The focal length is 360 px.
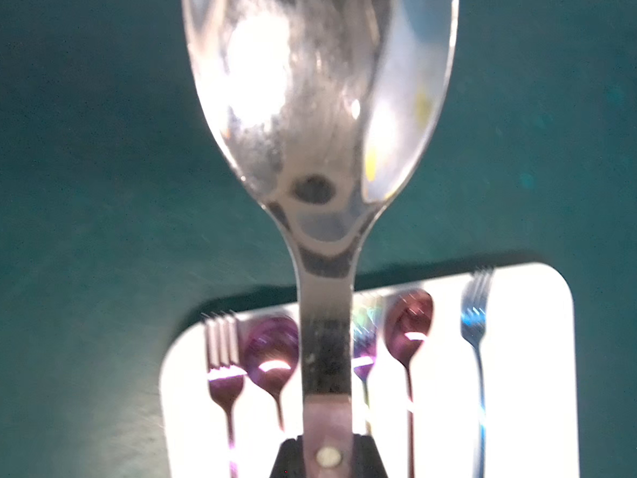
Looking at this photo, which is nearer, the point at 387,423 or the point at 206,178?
the point at 206,178

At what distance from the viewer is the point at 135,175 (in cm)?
22.0

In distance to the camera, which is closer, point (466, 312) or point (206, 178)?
point (206, 178)

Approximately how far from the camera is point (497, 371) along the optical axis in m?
0.29

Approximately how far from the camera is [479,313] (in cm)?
28.2

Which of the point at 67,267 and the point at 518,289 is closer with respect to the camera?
the point at 67,267

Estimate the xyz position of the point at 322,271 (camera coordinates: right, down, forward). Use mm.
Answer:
(1, 7, 85)

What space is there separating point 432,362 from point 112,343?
0.22m

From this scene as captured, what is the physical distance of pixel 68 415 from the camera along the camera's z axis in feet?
0.73

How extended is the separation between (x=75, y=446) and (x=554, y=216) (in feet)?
1.23

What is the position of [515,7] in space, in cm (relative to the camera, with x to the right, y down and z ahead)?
(15.5, -17.0, 27.4)

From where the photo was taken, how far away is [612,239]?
312 mm

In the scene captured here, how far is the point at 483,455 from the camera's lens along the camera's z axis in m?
0.29

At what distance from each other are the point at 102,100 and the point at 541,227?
1.073 feet

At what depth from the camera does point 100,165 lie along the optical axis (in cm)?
21.6

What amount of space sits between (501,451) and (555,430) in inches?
2.23

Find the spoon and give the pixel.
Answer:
(320, 55)

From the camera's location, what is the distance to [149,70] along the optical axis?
21.8cm
